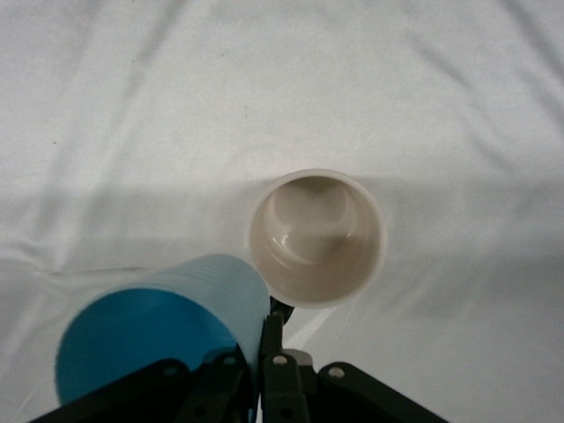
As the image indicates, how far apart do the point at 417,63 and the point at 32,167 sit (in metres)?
0.353

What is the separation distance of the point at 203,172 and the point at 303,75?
4.74 inches

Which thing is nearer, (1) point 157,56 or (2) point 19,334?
(1) point 157,56

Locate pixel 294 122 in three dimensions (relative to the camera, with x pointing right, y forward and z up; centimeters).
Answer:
(0.9, 29.4, 8.0)

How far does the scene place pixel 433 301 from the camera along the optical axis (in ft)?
1.033

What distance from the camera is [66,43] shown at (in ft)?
0.955

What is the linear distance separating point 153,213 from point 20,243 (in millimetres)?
135

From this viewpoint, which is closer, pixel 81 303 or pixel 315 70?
pixel 315 70

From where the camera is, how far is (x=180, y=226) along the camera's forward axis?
313 mm

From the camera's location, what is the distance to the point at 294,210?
30.5 centimetres

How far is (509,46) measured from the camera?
27.7cm

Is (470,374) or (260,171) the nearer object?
(260,171)

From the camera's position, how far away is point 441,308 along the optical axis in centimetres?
31.5

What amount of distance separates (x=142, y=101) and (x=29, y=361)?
0.285m

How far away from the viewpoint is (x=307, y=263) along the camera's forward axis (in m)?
0.309

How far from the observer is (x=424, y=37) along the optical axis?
0.914 feet

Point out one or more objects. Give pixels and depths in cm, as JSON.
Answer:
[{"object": "blue cup", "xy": [163, 330], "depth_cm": 17.6}, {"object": "white mug", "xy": [316, 236], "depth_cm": 30.7}]

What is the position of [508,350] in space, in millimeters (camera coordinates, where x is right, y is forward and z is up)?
(211, 319, -127)
